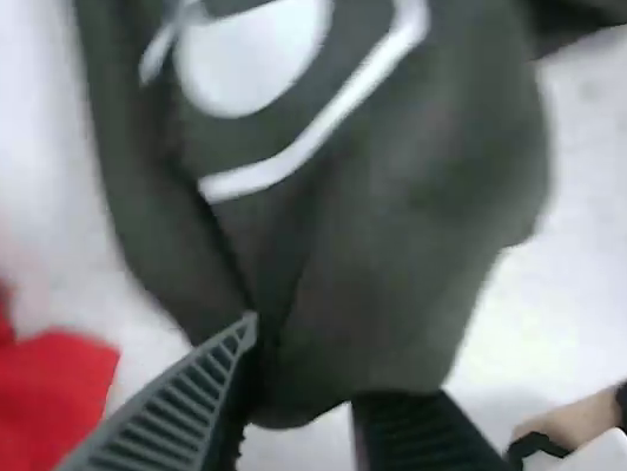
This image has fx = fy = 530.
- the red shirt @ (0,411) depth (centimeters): 20.1
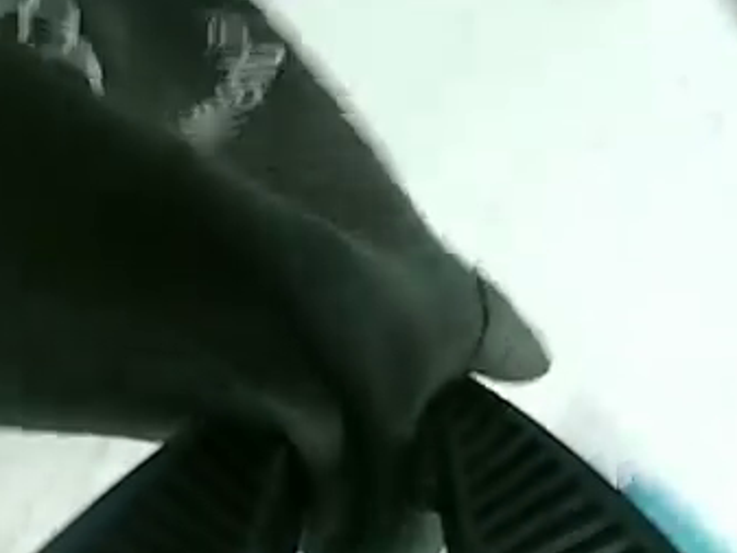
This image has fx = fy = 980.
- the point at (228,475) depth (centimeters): 11.2
